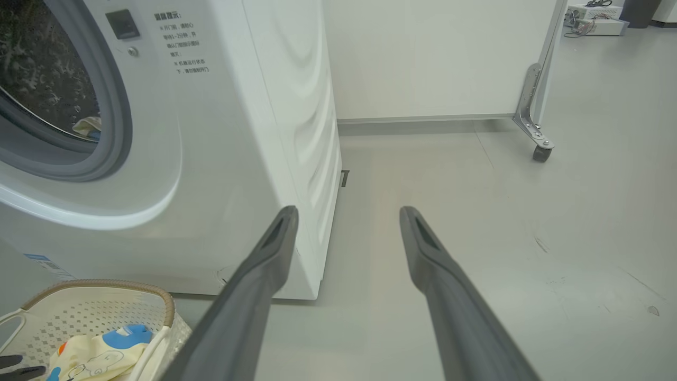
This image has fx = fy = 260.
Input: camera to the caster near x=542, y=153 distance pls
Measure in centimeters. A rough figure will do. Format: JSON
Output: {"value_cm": 72}
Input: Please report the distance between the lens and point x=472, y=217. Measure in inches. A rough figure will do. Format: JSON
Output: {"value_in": 24}
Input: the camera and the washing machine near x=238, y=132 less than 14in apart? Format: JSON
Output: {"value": true}
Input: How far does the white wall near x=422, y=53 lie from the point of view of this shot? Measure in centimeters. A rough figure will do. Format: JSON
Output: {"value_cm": 74}
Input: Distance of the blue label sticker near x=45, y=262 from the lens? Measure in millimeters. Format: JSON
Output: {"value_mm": 488}
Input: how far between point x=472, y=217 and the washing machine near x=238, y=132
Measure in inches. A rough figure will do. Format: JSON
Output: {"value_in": 22}
